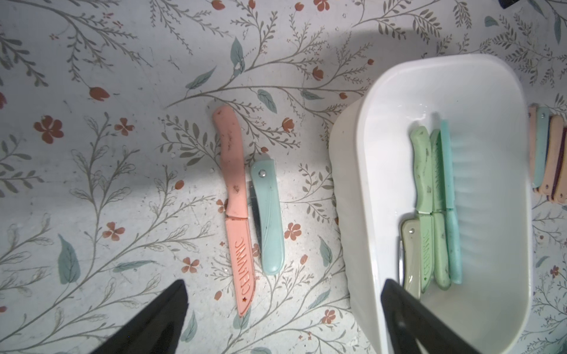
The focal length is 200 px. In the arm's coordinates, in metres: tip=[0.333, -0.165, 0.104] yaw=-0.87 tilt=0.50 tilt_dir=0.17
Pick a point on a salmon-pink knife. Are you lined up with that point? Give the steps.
Salmon-pink knife: at (225, 119)
Where the gripper would land: (259, 235)
Offset right in the image ≈ -0.026 m
Offset up in the image ≈ 0.090 m
Image right, in the arm's axes = (cos(yaw), sin(yaw)) = (cos(-0.87), sin(-0.87)) = (0.645, -0.764)
Image up, in the arm's axes = (-sin(yaw), cos(yaw)) = (0.764, 0.645)
Move = offset right × image right + offset up × image up = -0.026 × (0.645, -0.764) + 0.090 × (0.764, 0.645) = (0.052, 0.078) m
Goal = tip + move = (0.333, -0.165) + (0.052, 0.078) = (0.385, -0.087) m
Distance to move = √(0.052² + 0.078²) = 0.094 m
Lined up (within 0.02 m)? 0.094 ≥ 0.02, so no
